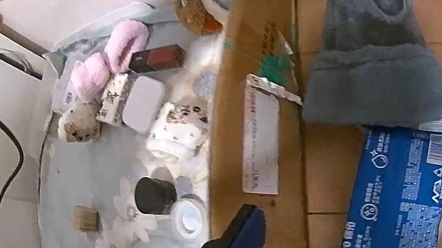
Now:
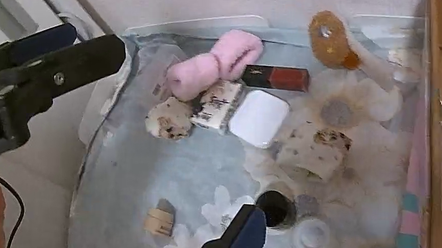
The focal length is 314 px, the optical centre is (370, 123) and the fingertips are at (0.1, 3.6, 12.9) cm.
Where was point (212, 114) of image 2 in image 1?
[108, 109]
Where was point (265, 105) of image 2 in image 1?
[144, 91]
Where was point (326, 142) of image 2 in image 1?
[178, 120]
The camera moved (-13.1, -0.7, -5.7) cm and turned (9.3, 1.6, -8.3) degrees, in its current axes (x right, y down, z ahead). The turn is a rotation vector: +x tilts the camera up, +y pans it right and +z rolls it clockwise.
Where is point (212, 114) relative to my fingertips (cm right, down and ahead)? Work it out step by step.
In image 1: (108, 109)
Lens distortion: too large to triangulate
Depth by eye ≈ 32.1 cm
Right of the camera ≈ -17.7 cm
Down from the camera ≈ -1.1 cm
From the fingertips = (right, down, depth) − fingertips = (-17.7, -1.1, 32.1) − (0.1, 3.6, 12.9) = (-17.8, -4.7, 19.2) cm
Between the fingers? no
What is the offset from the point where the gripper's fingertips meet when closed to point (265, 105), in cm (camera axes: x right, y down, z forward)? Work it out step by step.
In image 1: (144, 91)
Lens distortion: too large to triangulate
Depth by eye ≈ 33.3 cm
Right of the camera ≈ -11.6 cm
Down from the camera ≈ -2.0 cm
From the fingertips = (right, down, depth) − fingertips = (-11.6, -2.0, 33.3) − (0.1, 3.6, 12.9) = (-11.7, -5.6, 20.4) cm
Between the fingers? no
